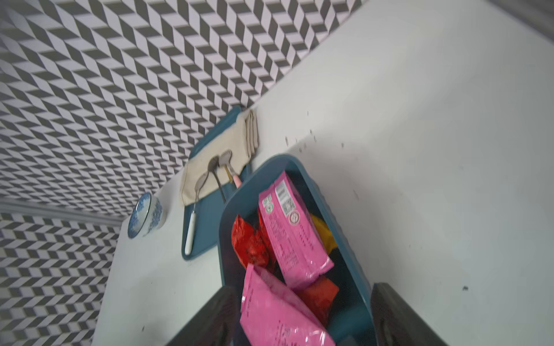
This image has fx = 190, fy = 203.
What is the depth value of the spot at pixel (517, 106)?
roughly 0.188 m
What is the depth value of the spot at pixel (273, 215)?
roughly 0.248 m
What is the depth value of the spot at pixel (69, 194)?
roughly 0.613 m
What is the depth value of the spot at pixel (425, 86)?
roughly 0.245 m
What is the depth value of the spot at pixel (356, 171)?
roughly 0.258 m
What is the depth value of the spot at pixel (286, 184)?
roughly 0.252 m
